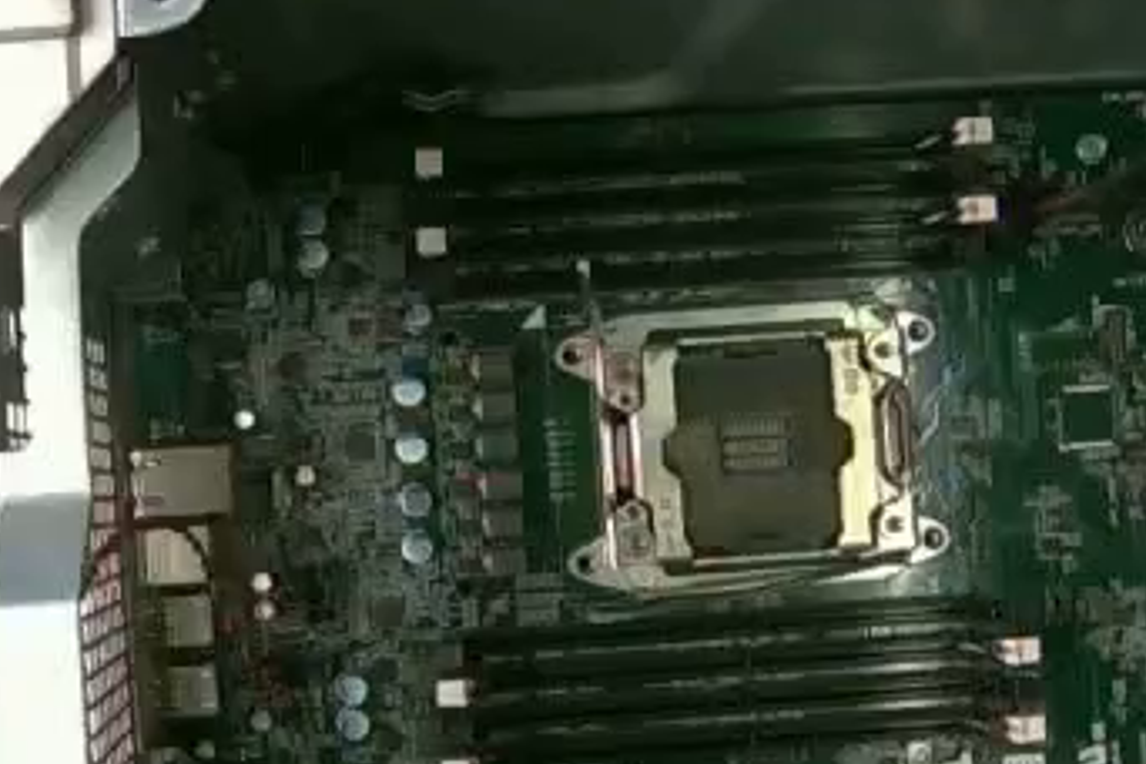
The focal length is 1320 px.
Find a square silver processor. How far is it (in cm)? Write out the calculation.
Pixel: (755, 423)
Edge pixels: (602, 459), (913, 434)
Span in the image = √((913 - 602)² + (459 - 434)²) = 312 px
Physical span ≈ 8.4 cm
Depth = focal length × physical span / span in the image = 1320 × 8.4 / 312 = 35.5 cm
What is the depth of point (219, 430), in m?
0.355
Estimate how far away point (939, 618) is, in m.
0.354
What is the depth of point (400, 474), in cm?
35.5
